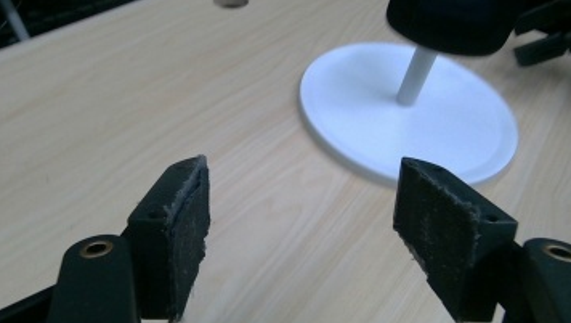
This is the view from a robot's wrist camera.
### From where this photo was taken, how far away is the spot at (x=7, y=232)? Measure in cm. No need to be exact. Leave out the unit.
23

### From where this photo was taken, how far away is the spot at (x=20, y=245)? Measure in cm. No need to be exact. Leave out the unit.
22

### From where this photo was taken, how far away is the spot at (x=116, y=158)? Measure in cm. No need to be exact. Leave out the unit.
28

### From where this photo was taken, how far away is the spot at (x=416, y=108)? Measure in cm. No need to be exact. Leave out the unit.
36

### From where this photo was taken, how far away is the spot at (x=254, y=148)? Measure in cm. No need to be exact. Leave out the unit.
30

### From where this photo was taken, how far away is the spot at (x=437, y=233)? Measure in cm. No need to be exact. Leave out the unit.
8

